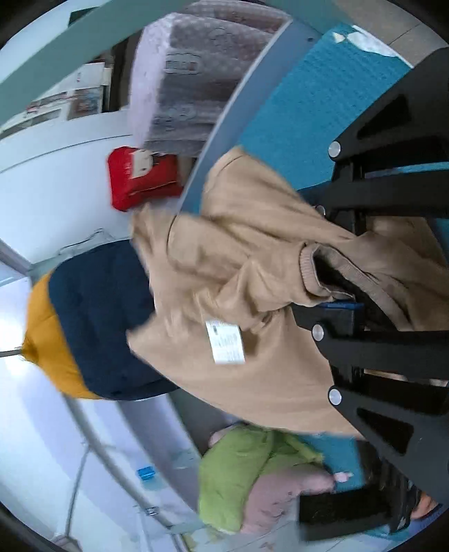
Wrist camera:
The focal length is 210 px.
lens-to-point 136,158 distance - 91 centimeters.
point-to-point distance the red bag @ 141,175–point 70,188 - 53 centimeters.
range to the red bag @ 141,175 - 94 centimeters.
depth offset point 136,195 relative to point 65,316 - 43 centimeters.
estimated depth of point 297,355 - 10 centimeters.
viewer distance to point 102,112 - 105 centimeters.
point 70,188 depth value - 97 centimeters.
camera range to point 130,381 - 62 centimeters.
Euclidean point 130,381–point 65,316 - 31 centimeters.
